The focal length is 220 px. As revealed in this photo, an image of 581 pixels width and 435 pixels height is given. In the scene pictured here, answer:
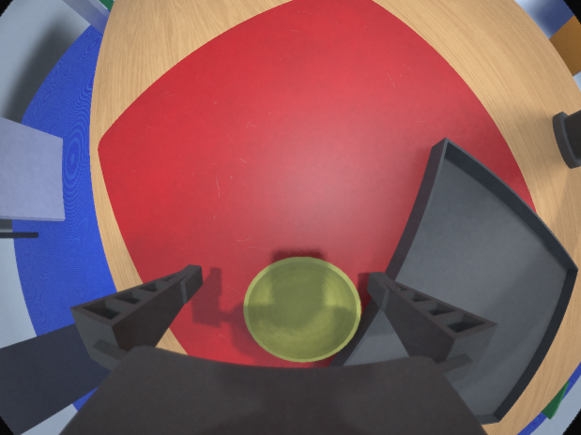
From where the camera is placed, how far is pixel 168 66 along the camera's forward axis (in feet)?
0.615

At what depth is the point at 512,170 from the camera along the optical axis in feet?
0.463

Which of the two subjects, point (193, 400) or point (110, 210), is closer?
point (193, 400)

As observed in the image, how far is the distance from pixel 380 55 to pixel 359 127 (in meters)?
0.092

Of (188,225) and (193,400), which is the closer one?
(193,400)

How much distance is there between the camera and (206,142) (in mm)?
174

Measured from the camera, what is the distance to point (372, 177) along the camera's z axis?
15.8cm

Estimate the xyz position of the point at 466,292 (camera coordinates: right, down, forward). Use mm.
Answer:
(158, 67, 142)

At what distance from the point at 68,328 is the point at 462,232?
2.094 meters

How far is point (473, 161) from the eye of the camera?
12.8 centimetres

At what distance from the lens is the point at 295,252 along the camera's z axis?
16.2cm

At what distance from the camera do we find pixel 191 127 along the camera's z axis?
177 millimetres

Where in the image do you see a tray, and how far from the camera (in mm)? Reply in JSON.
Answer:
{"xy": [477, 277], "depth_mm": 141}

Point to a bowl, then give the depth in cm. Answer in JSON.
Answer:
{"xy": [302, 309], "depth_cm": 15.6}

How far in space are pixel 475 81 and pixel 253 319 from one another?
0.331 meters

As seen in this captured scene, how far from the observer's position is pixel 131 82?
194 mm

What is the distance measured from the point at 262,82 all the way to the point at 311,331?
0.713 feet

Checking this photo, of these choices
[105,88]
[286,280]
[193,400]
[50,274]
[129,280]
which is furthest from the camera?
[50,274]

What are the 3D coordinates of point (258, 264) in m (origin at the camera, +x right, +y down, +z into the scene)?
(-0.025, 0.037, 0.165)
